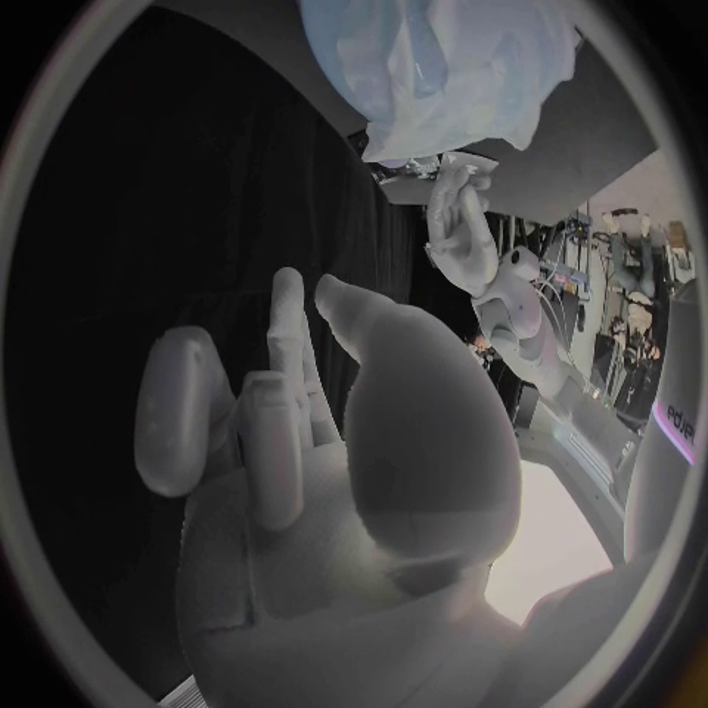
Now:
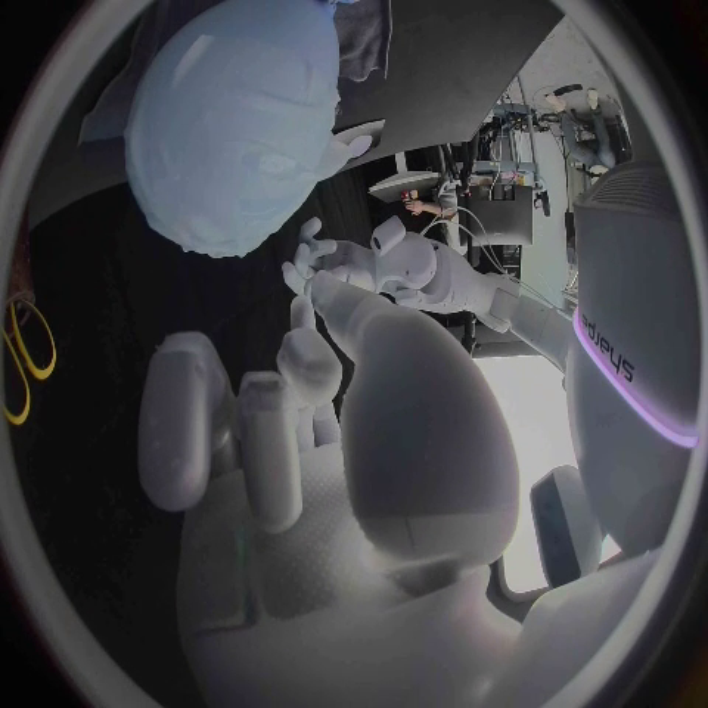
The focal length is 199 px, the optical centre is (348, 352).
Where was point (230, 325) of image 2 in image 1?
[263, 300]
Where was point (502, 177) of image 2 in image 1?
[554, 279]
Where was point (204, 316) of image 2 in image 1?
[239, 273]
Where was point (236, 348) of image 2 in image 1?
[261, 329]
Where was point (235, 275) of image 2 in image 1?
[285, 252]
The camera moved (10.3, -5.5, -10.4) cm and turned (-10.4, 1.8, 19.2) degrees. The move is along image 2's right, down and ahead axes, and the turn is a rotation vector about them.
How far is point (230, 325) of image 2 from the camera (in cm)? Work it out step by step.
Match in image 1: (263, 300)
Lens distortion: too large to triangulate
Depth ≈ 66.2 cm
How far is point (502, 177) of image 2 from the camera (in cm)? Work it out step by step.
Match in image 1: (554, 279)
Lens distortion: too large to triangulate
Depth ≈ 87.9 cm
